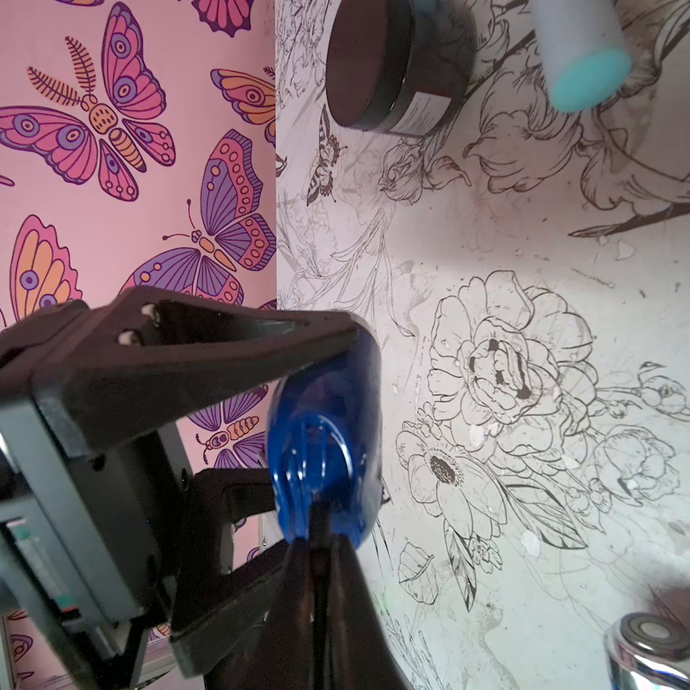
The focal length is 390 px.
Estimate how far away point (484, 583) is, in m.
0.24
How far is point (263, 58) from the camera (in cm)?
56.0
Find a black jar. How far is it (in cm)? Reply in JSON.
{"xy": [399, 58], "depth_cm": 19.8}
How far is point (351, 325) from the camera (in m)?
0.12
